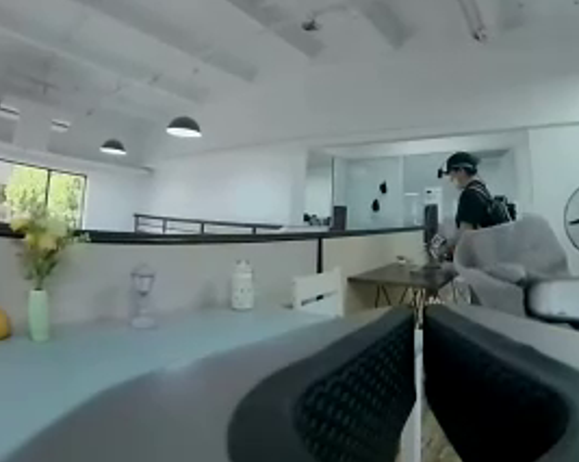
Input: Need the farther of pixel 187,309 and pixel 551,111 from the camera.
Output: pixel 551,111
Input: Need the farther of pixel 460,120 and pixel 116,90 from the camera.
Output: pixel 116,90
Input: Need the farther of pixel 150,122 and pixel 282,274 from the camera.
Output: pixel 150,122
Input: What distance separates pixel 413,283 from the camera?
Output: approximately 1.82 m
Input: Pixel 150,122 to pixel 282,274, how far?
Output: approximately 6.63 m
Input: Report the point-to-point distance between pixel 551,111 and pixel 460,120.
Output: approximately 1.12 m
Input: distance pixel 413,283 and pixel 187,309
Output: approximately 1.18 m
